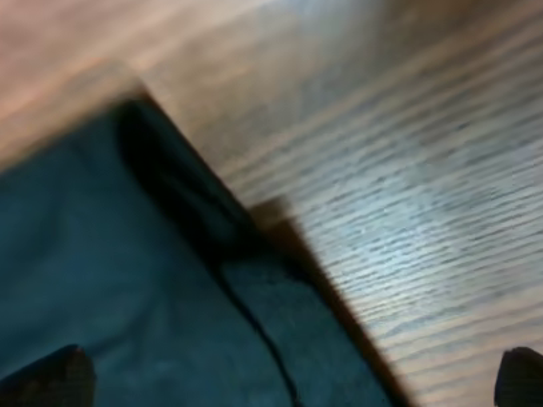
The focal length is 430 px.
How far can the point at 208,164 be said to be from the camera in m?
0.133

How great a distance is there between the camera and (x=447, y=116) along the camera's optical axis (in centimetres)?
11.0

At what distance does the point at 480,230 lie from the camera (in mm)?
126

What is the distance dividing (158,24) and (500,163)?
0.320 feet

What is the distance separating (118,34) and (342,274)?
3.89 inches

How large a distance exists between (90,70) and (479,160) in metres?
0.110

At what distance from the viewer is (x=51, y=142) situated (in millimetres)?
140

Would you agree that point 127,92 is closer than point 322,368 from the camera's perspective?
Yes

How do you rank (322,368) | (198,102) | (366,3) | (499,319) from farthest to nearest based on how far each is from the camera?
(322,368), (499,319), (198,102), (366,3)

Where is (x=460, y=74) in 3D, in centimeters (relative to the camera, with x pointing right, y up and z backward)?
(4.7, 3.2, -10.4)

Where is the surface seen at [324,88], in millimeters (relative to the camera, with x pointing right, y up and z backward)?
(14, 30, -113)

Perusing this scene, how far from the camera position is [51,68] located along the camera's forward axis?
0.126 metres

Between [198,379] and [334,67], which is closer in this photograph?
[334,67]

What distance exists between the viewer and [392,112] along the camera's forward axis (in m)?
0.112

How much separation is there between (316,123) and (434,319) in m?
0.083

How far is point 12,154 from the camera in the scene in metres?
0.145

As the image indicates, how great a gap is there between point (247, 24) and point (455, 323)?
4.68 inches

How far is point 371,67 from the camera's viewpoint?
107 mm

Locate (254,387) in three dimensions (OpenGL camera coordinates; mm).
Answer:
(-7, -79, -184)

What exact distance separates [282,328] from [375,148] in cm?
8.2

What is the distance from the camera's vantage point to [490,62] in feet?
0.331

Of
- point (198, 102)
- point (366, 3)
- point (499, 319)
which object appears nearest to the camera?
point (366, 3)

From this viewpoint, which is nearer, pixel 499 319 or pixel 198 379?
pixel 499 319
